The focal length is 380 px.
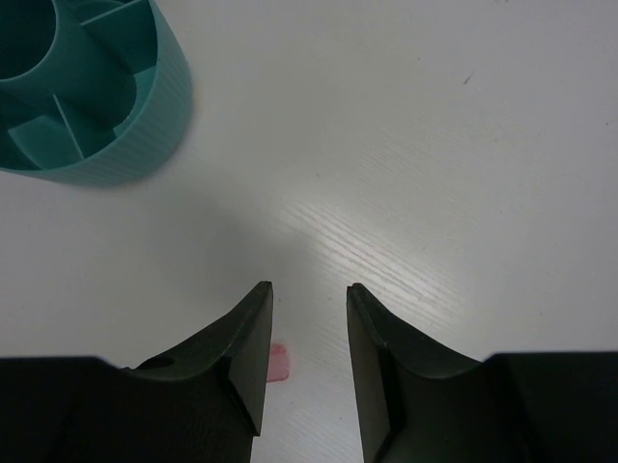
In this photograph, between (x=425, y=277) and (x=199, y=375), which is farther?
(x=425, y=277)

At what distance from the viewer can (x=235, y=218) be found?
311 mm

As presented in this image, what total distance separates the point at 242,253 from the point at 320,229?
0.066 m

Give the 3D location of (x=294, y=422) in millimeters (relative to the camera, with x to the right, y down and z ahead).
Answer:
(-17, 153, 312)

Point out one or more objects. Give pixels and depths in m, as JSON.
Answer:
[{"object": "organiser", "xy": [117, 145], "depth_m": 0.220}]

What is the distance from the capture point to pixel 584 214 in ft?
1.058

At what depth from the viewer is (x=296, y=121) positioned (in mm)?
314

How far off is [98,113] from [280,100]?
0.135 m

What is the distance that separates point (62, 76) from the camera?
20.8 cm

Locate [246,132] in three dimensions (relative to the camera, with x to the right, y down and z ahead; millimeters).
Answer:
(-57, -86, 313)

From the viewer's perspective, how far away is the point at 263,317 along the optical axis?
0.119 metres

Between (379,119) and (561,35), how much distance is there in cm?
17.7

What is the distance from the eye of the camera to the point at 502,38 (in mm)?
322

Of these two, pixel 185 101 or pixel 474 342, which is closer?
pixel 185 101

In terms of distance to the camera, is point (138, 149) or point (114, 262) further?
point (114, 262)

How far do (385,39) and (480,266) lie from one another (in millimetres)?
208

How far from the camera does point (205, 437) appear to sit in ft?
0.198

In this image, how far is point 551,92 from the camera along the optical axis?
323 mm
